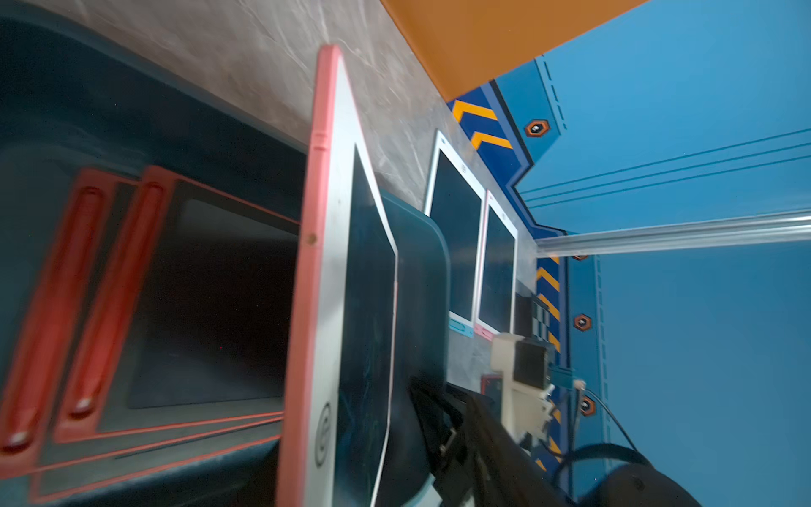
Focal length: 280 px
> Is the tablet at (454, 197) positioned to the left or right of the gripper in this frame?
right
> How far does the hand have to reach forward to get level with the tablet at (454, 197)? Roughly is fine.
about 41 cm
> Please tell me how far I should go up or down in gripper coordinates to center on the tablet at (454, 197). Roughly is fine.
down: 6 cm
